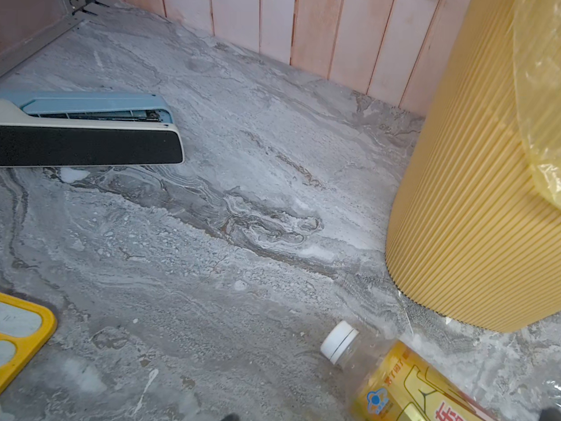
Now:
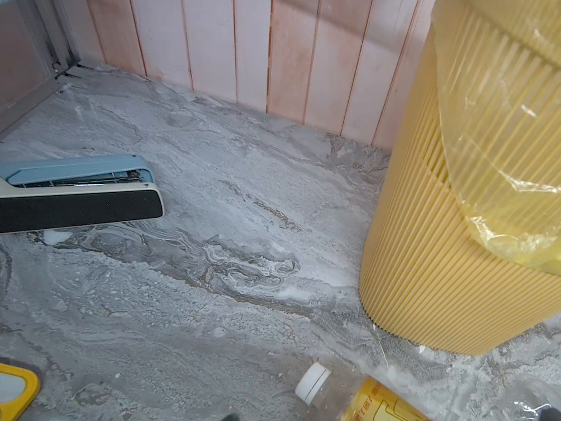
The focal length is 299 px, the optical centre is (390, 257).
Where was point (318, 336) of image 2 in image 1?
[342, 298]
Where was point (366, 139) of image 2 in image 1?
[394, 100]
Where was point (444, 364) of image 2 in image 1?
[471, 338]
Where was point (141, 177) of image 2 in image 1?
[160, 119]
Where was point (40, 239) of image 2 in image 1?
[56, 175]
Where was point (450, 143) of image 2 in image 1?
[523, 66]
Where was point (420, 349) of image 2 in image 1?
[447, 320]
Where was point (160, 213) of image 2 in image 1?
[179, 159]
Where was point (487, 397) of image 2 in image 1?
[515, 375]
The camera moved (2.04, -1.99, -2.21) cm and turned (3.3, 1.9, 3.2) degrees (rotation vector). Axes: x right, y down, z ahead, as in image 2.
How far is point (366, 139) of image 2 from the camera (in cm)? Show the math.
Match in image 1: (394, 100)
Lens distortion: small, but non-square pixels can throw off triangulation
Estimated depth ~ 59.4 cm
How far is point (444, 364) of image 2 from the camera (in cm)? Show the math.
Match in image 1: (471, 338)
Lens distortion: small, but non-square pixels can throw off triangulation
Estimated depth ~ 35.3 cm
